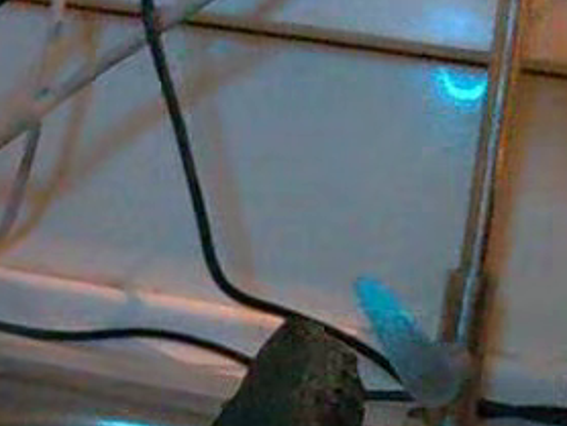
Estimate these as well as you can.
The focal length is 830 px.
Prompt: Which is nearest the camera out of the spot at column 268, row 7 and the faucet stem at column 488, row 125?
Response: The faucet stem at column 488, row 125 sits closer.

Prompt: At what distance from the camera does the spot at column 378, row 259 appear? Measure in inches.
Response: The depth is 17.4 in.

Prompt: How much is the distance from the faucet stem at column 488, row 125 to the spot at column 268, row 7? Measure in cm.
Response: About 13.7 cm apart.

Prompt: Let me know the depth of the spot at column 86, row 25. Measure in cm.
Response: It's about 48.9 cm away.

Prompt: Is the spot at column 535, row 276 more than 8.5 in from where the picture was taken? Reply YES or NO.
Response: YES

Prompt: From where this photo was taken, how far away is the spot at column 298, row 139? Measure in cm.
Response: It's 45.5 cm away.

